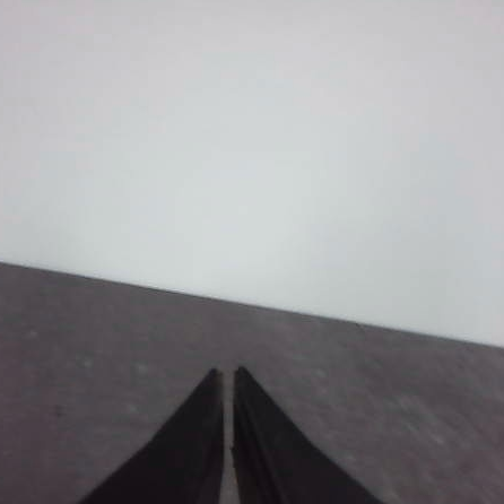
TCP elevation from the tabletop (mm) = 324
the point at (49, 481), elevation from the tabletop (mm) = 0
